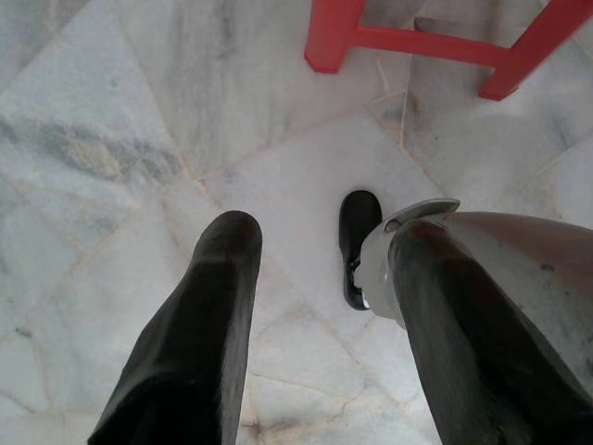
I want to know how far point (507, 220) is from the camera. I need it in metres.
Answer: 0.178
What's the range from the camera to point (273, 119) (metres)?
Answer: 0.632
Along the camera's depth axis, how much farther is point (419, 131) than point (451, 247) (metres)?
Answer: 0.539
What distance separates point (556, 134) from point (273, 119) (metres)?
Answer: 0.467
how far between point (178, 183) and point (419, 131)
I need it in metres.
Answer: 0.417
